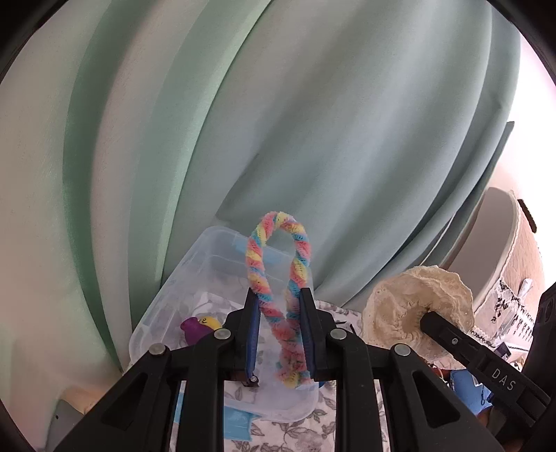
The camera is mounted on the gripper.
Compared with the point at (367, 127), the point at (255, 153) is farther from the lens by 6.1 centimetres.
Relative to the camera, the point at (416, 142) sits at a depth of 32.9 centimetres.
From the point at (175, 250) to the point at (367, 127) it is 45.7 centimetres.
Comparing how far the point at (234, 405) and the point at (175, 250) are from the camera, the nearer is the point at (234, 405).
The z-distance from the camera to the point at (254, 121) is 32.3 centimetres.
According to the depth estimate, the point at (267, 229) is 13.9 centimetres from the camera.
